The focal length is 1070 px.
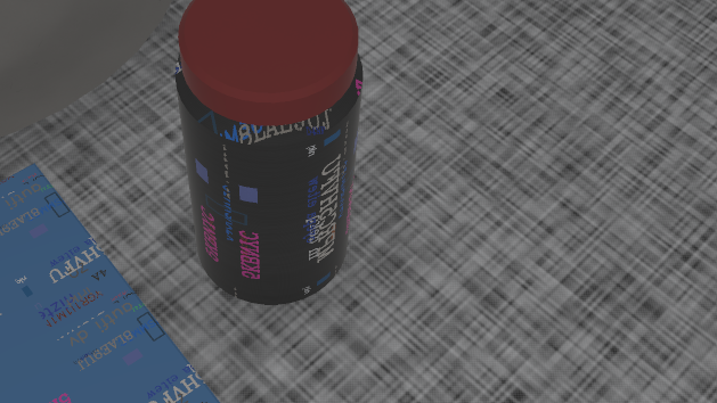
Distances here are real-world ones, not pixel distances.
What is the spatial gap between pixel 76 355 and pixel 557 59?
275 mm

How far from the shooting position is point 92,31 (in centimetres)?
47.7

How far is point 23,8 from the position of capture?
49.2 centimetres

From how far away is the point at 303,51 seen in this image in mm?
322

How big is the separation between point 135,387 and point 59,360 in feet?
0.08

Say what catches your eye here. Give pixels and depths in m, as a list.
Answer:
- jar (269, 131): 0.326 m

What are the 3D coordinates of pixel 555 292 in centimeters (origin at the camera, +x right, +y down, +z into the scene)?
(7.9, 3.6, 42.8)

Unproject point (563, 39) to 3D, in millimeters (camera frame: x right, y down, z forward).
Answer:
(97, -77, 506)

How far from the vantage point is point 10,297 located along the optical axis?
0.33 metres

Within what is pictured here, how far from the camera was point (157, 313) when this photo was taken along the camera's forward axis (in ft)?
1.35

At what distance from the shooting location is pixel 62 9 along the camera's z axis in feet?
1.62

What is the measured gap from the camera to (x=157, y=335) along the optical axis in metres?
0.33

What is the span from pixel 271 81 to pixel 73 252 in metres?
0.09

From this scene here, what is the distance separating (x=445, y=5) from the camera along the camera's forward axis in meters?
0.51

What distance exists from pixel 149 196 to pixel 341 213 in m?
0.10
